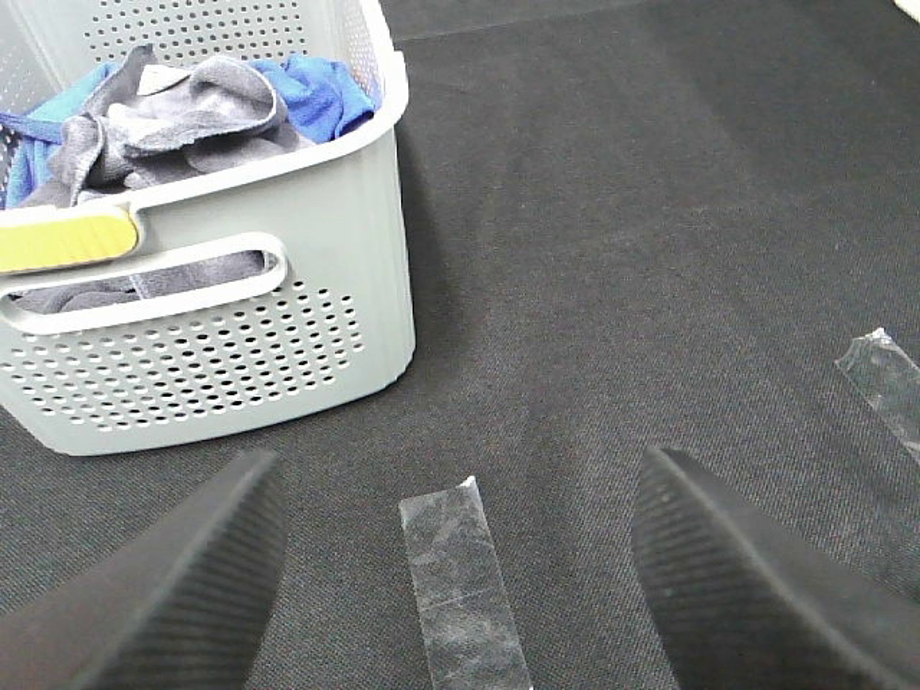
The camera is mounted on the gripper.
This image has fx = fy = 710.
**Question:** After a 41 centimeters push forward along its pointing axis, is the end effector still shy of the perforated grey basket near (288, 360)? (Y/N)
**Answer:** N

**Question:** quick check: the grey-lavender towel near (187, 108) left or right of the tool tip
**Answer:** Left

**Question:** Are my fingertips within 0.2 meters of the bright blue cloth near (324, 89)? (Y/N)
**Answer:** N

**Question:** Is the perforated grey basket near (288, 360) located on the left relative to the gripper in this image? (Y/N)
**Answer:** Y

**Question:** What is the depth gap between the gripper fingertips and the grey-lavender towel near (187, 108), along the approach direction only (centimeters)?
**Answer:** 38.4 centimeters

